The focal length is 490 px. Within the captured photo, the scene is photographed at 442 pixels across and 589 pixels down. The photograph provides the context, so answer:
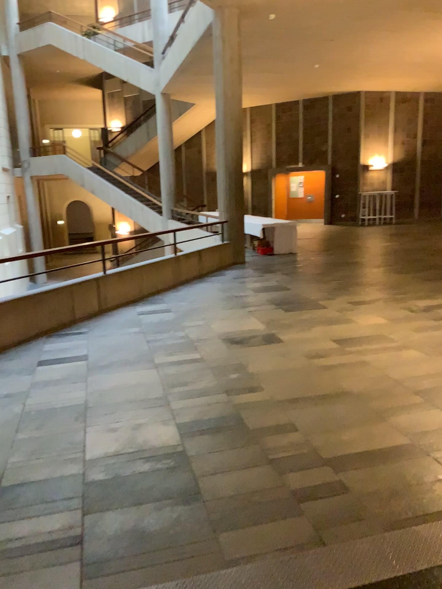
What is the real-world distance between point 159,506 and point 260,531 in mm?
536

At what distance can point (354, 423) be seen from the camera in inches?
127

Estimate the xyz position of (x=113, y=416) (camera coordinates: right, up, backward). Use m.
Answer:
(-0.75, -0.90, -3.43)

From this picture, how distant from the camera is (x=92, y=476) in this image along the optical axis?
2.73m

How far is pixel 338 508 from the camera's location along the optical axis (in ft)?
7.89

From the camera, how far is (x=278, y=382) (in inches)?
155

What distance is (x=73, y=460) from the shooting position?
290 centimetres

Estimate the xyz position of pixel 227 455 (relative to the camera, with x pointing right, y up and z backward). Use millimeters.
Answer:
(47, -996, -2908)

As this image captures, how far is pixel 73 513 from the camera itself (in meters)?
2.43

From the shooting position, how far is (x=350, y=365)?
4234 millimetres

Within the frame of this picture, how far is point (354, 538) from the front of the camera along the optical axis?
219 cm

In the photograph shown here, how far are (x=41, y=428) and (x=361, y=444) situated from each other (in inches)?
82.3

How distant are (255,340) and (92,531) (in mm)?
2913

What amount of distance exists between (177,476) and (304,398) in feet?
4.18

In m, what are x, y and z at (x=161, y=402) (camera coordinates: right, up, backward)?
(-0.44, -0.85, -3.64)

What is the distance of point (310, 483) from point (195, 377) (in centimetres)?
167

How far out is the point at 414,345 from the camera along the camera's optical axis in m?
4.68
